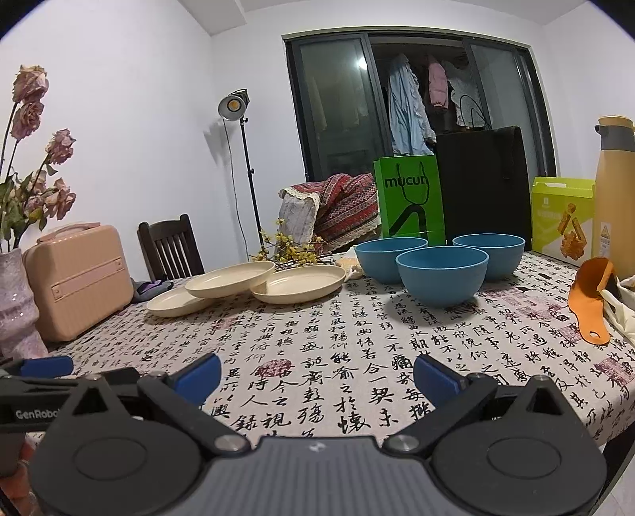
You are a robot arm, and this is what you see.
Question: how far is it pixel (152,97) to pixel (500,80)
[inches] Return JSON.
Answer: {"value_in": 109.7}

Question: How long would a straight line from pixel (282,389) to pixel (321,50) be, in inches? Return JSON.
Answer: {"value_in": 102.7}

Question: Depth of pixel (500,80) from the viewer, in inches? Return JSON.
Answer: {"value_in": 72.1}

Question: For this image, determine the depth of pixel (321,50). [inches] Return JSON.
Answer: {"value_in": 74.0}

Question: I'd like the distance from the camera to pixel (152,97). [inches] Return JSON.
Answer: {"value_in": 43.2}

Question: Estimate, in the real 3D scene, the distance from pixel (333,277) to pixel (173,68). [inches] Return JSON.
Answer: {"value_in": 66.6}

